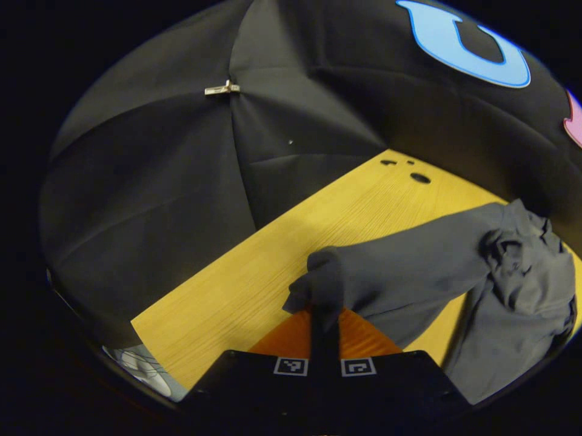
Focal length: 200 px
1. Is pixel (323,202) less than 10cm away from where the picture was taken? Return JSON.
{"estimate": false}
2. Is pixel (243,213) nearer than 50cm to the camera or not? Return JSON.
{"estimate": false}
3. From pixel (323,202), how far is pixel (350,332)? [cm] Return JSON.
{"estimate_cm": 25.8}
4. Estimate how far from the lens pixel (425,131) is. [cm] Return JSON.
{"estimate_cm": 35.5}
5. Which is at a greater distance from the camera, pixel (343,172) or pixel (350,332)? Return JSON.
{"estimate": "pixel (343,172)"}
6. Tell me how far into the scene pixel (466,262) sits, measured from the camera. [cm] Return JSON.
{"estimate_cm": 17.9}
